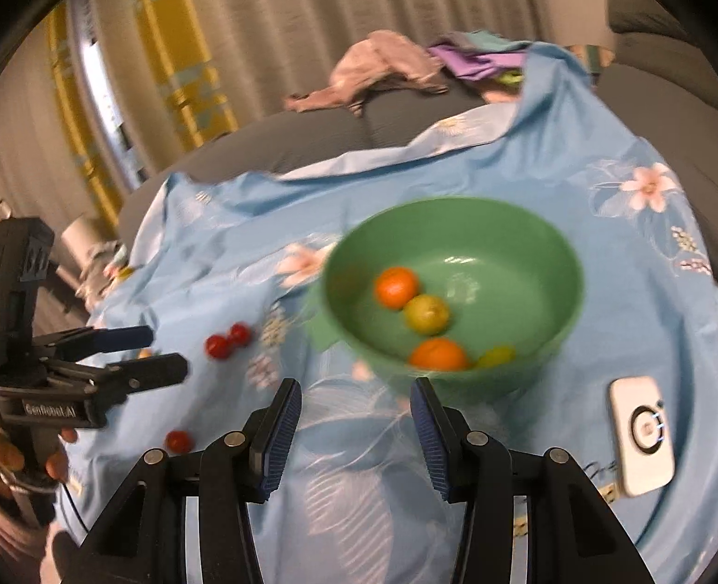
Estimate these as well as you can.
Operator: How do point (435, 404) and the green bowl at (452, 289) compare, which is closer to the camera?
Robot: Point (435, 404), it seems.
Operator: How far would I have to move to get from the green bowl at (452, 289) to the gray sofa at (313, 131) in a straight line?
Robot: ~486 mm
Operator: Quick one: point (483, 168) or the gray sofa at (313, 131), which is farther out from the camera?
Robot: That's the gray sofa at (313, 131).
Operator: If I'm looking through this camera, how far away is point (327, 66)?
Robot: Its depth is about 759 mm.
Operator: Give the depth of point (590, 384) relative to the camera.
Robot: The depth is 167 mm.
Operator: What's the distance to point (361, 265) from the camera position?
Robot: 273 mm.
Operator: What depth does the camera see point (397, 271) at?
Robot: Its depth is about 269 mm.
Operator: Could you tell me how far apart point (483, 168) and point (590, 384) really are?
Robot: I get 404 mm.
